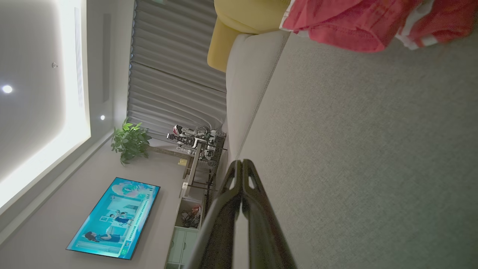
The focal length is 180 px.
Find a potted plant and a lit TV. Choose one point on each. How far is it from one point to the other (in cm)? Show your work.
Potted plant: at (130, 141), depth ≈ 358.5 cm
Lit TV: at (115, 218), depth ≈ 251.2 cm
Offset in the image plane ≈ 118.7 cm
Depth offset = 358.5 − 251.2 = 107.3 cm
Total distance = √(offset in the image plane² + depth offset²) = √(118.7² + 107.3²) = 160.0 cm
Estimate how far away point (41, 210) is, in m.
2.310
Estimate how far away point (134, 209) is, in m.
2.704
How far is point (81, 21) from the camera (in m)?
2.302
